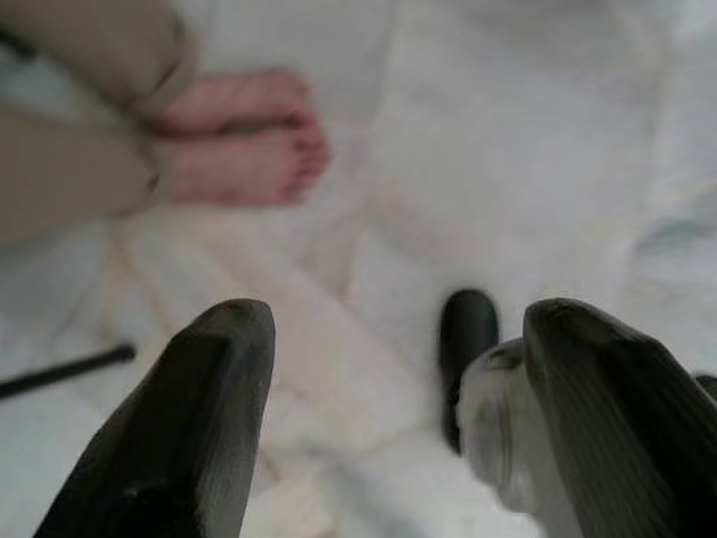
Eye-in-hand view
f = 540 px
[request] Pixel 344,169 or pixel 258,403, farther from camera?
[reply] pixel 344,169
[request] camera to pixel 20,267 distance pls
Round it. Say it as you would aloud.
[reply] seventy-nine centimetres
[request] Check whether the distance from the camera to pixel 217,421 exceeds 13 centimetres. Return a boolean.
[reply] false
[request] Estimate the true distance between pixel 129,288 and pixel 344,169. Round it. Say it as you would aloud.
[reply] thirty-three centimetres
